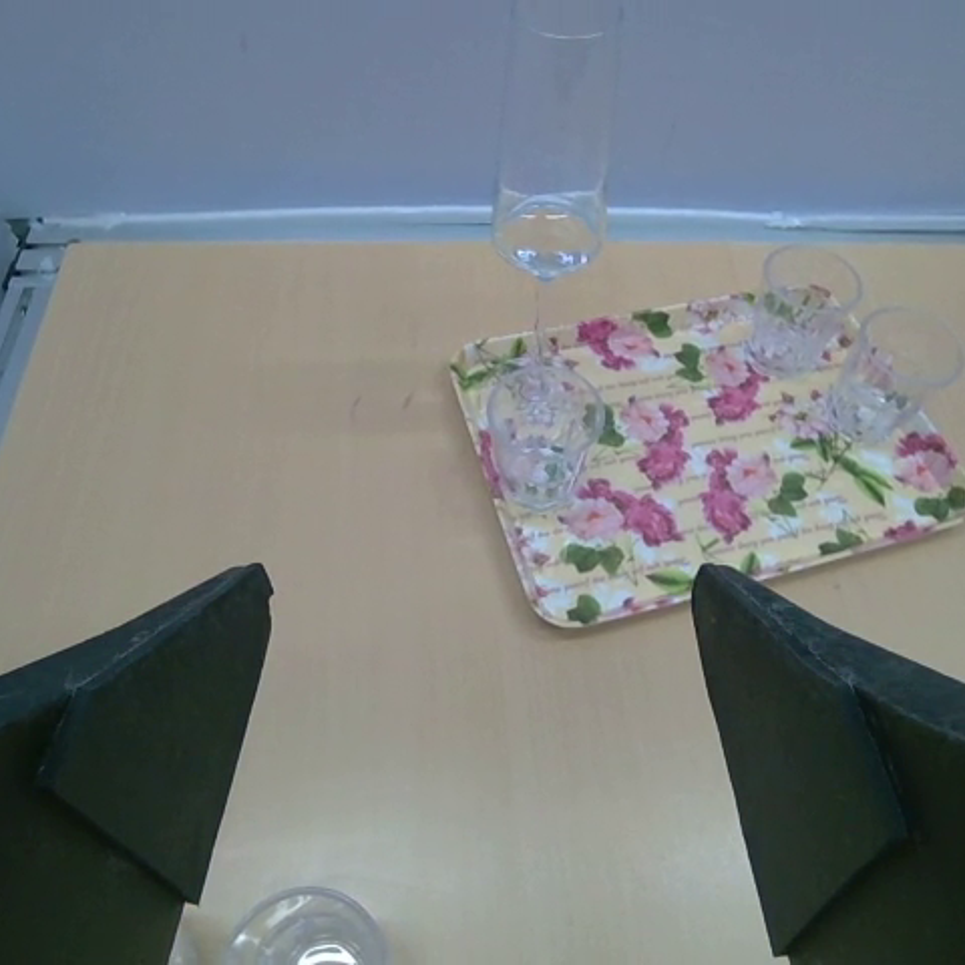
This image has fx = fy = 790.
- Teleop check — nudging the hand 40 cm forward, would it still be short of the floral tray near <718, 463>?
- No
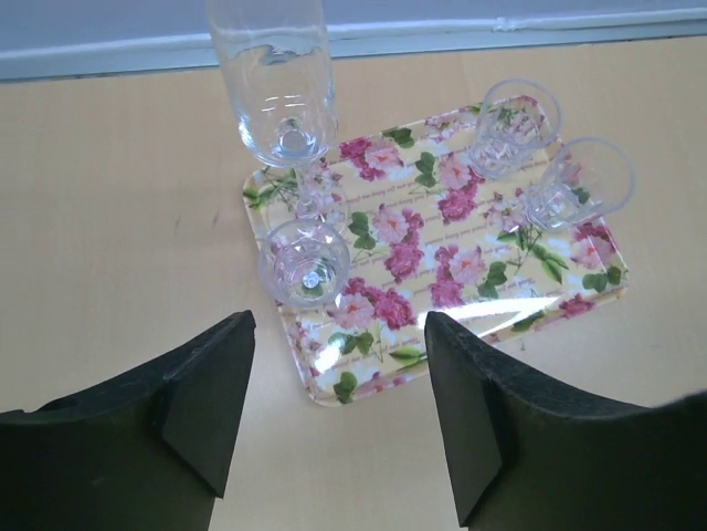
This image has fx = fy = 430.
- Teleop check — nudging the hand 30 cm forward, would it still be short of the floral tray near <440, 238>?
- No
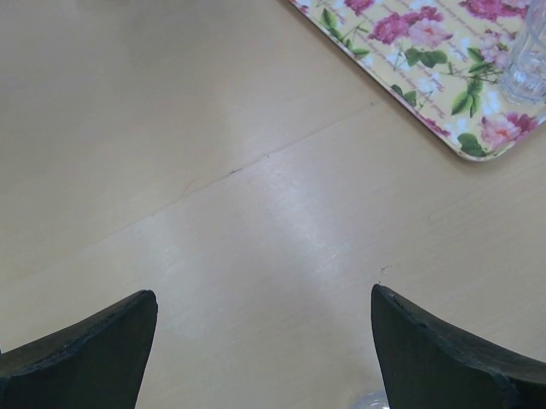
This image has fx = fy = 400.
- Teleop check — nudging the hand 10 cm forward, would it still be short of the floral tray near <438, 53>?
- Yes
